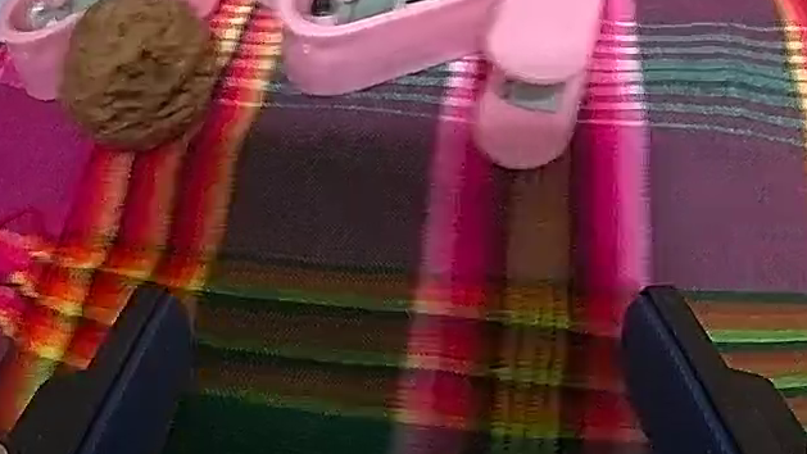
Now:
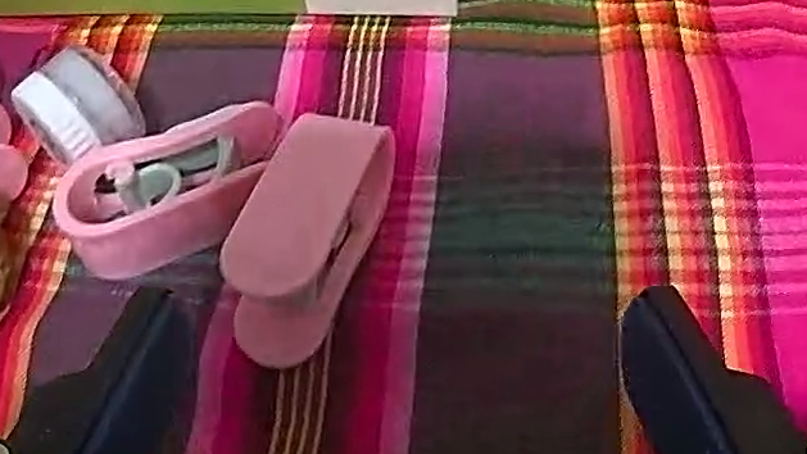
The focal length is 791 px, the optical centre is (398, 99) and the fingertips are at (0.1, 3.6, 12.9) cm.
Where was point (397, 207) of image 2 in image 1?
[603, 44]
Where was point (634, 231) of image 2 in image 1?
out of view
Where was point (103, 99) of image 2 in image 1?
out of view
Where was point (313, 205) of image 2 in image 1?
[568, 14]
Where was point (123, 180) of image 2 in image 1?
out of view
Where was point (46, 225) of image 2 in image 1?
[240, 46]
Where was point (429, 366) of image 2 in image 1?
[656, 176]
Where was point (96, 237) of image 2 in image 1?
[331, 38]
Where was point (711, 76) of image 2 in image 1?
out of view
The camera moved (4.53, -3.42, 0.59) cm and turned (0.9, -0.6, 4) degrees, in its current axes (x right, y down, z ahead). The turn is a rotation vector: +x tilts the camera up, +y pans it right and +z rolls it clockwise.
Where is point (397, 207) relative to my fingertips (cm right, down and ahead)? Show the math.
In image 1: (603, 44)
Lens distortion: small
With the camera's turn undone = (603, 44) rotated by (-0.9, 0.6, -4) degrees = (608, 42)
Shift in x = 608 - 397 = 211 px
Pixels from centre = 608 - 398 = 210 px
Depth = (focal length * move right - pixels from centre * move ahead) / shift = (791 * 4.53 - 210 * 0.59) / 211 = (3583.23 - 123.9) / 211 = 3459.33 / 211 = 16.4 cm
Right of the camera = (x - centre x) * depth / focal length = (397 - 398) * 16.4 / 791 = 0.0 cm
Down from the camera = (y - centre y) * depth / focal length = (207 - 99) * 16.4 / 791 = 2.2 cm
From the fingertips = (right, down, depth) - fingertips = (0.0, 2.2, 16.4) - (0.1, 3.6, 12.9) = (-0.1, -1.4, 3.5) cm
Between the fingers? no
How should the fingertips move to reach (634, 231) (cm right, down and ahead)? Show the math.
In image 1: out of view, so can't triangulate
Estimated depth: about 15.0 cm
Right of the camera: about 4.7 cm
Down from the camera: about 2.6 cm
From the fingertips = (right, down, depth) - fingertips = (4.7, 2.6, 15.0) - (0.1, 3.6, 12.9) = (4.6, -1.0, 2.1) cm
Between the fingers? no
